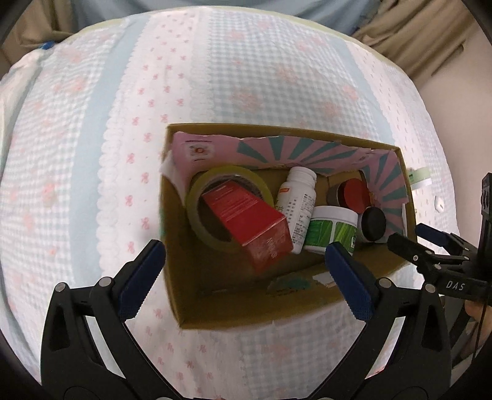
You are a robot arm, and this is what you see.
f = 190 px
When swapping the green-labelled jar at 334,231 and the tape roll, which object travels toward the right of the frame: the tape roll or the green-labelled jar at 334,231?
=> the tape roll
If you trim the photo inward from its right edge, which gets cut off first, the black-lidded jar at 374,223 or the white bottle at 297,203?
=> the black-lidded jar
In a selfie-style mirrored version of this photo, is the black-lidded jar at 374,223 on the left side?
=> yes
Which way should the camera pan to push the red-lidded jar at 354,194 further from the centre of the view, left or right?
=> left
